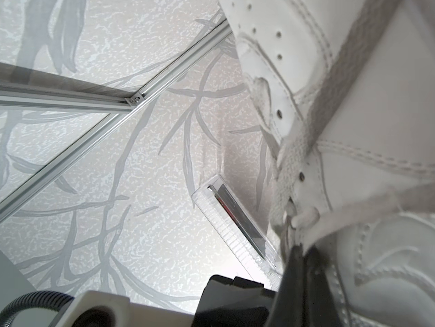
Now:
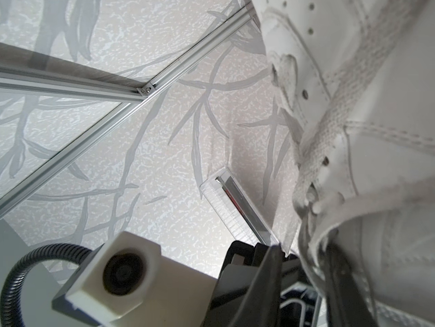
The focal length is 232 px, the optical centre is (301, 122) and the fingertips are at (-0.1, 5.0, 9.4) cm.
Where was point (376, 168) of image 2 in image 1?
[346, 184]
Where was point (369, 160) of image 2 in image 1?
[340, 178]
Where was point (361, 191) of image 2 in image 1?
[334, 206]
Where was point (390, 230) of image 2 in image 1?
[361, 243]
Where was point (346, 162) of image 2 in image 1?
[320, 179]
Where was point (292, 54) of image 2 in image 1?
[264, 77]
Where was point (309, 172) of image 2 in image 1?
[287, 189]
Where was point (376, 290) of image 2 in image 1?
[350, 302]
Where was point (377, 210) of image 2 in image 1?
[348, 225]
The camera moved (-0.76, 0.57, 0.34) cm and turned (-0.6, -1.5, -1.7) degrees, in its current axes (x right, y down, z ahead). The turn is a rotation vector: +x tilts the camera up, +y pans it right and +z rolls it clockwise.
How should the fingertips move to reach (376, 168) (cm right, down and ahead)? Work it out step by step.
Same point in image 1: (346, 184)
Lens distortion: small
With the camera's turn undone = (346, 184) rotated by (0.6, 1.5, 1.7) degrees = (350, 183)
Parallax in x = 350 - 376 = -26 px
Pixels from centre = 350 - 301 = 49 px
Depth = (focal length · move right - pixels from centre · move ahead) / parallax = (232 · (-0.76) - 49 · 0.34) / (-26) = (-176.32 - 16.66) / (-26) = -192.98 / (-26) = 7.4 cm
Right of the camera = (x - centre x) · depth / focal length = (376 - 301) · 7.4 / 232 = 2.4 cm
Down from the camera = (y - centre y) · depth / focal length = (168 - 122) · 7.4 / 232 = 1.5 cm
From the fingertips = (right, down, depth) - fingertips = (2.4, 1.5, 7.4) - (-0.1, 5.0, 9.4) = (2.5, -3.5, -2.0) cm
Between the fingers? no
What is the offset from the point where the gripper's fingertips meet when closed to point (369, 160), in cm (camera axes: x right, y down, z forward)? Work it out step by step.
Same point in image 1: (340, 178)
Lens distortion: small
With the camera's turn undone = (340, 178) rotated by (0.6, 1.5, 1.7) degrees = (345, 177)
Parallax in x = 345 - 369 = -24 px
Pixels from centre = 345 - 301 = 44 px
Depth = (focal length · move right - pixels from centre · move ahead) / parallax = (232 · (-0.76) - 44 · 0.34) / (-24) = (-176.32 - 14.96) / (-24) = -191.28 / (-24) = 8.0 cm
Right of the camera = (x - centre x) · depth / focal length = (369 - 301) · 8.0 / 232 = 2.3 cm
Down from the camera = (y - centre y) · depth / focal length = (160 - 122) · 8.0 / 232 = 1.3 cm
From the fingertips = (right, down, depth) - fingertips = (2.3, 1.3, 8.0) - (-0.1, 5.0, 9.4) = (2.4, -3.7, -1.4) cm
Between the fingers? no
